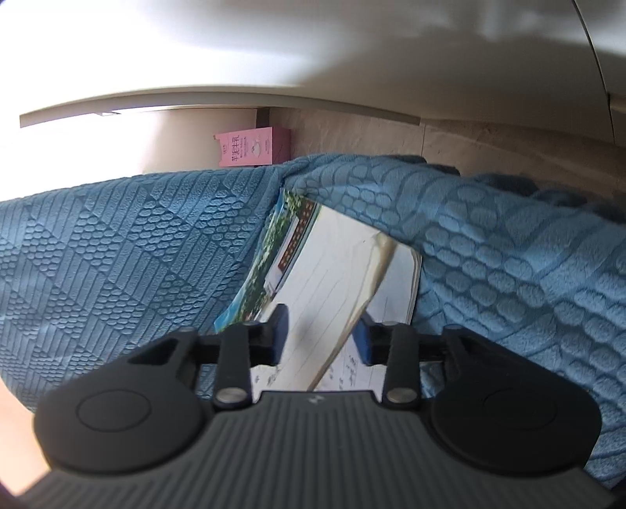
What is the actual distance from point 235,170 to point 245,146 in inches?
38.36

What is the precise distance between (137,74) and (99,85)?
4.9 centimetres

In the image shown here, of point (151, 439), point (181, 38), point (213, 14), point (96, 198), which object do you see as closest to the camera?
point (151, 439)

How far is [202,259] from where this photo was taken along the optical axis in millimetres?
305

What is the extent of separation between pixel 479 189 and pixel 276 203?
0.222m

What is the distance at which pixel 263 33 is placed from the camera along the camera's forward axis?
13.6 centimetres

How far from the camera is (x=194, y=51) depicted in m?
0.154

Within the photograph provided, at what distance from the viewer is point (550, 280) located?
0.077 metres

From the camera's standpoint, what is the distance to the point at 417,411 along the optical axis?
52 mm

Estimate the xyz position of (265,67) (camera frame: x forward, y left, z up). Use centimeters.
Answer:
(21.2, 4.5, 14.9)

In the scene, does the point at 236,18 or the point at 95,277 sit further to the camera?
the point at 95,277

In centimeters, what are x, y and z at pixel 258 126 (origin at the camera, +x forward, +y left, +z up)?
(141.6, 31.3, 60.6)

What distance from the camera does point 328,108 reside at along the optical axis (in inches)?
15.53

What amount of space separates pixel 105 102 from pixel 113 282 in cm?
21.2

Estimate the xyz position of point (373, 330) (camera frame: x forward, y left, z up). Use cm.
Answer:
(9.8, -2.0, -3.1)

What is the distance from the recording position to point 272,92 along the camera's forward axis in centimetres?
32.6

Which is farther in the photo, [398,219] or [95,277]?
[95,277]

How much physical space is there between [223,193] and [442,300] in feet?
0.782

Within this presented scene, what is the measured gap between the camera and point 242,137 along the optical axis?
1.178 m

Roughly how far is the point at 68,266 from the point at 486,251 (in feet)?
1.245

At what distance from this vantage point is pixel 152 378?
5.5 cm

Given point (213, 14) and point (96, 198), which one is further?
point (96, 198)

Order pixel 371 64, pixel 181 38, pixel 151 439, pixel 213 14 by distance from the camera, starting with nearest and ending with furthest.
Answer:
1. pixel 151 439
2. pixel 213 14
3. pixel 181 38
4. pixel 371 64
